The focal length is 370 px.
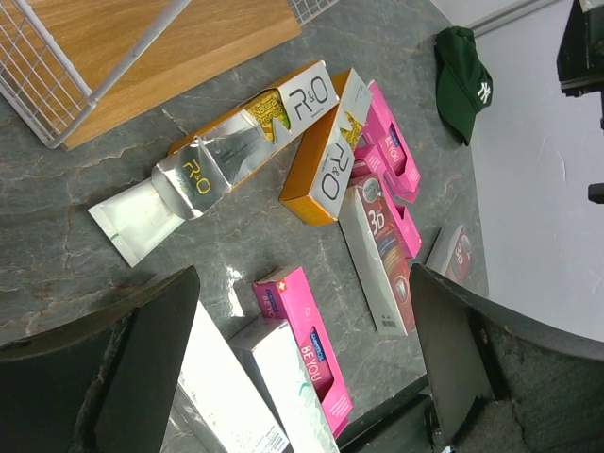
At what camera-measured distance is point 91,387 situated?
0.075 m

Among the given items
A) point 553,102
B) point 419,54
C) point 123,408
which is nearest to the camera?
point 123,408

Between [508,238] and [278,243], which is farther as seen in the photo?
[508,238]

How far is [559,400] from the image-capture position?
61mm

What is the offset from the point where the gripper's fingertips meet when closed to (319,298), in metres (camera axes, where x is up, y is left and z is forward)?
(-0.058, -0.015, 0.252)

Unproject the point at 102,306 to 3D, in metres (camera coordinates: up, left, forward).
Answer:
(-0.052, 0.136, 0.244)

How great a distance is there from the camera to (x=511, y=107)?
0.816m

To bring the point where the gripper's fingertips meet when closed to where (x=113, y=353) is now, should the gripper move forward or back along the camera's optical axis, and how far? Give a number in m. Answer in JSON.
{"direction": "back", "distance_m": 0.066}

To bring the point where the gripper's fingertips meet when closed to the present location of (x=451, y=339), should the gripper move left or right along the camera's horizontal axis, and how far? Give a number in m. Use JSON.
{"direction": "right", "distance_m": 0.043}

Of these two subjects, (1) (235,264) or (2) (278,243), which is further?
(2) (278,243)

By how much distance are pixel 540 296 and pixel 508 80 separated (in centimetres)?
48.1

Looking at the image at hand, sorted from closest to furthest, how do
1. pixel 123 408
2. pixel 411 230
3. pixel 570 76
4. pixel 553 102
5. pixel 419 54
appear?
pixel 123 408 < pixel 570 76 < pixel 411 230 < pixel 419 54 < pixel 553 102

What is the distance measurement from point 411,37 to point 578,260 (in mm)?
546

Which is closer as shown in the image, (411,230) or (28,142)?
(28,142)

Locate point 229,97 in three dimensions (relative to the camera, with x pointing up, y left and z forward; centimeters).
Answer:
(12.1, 7.2, 34.3)

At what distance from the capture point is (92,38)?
0.808 feet

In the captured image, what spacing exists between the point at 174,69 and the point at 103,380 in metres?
0.269

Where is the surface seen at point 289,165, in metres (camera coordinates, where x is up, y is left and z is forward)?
(0.066, 0.019, 0.391)

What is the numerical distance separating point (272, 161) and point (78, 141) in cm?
17.9

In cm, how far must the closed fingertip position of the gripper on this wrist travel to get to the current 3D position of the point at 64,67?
15.3

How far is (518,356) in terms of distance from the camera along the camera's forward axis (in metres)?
0.073

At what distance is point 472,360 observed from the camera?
0.092 meters

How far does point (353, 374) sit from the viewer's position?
43.0 centimetres

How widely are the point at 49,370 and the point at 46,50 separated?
0.240 meters

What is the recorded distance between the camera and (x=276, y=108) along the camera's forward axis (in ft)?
1.084

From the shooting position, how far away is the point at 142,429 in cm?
9.8

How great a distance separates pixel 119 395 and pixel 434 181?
65.3 cm
